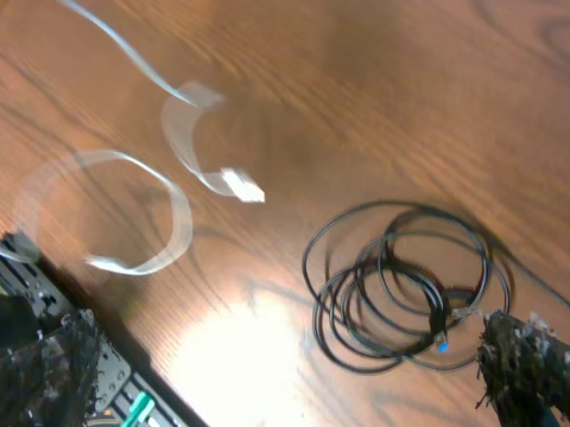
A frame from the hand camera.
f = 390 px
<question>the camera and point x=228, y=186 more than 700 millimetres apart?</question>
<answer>No.</answer>
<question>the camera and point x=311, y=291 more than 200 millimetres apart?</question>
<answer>Yes.</answer>
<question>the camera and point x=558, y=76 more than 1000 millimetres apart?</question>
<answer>No.</answer>
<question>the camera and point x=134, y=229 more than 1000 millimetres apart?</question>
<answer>No.</answer>
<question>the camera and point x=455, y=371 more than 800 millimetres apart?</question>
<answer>No.</answer>
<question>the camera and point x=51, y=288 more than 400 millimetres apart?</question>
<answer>Yes.</answer>
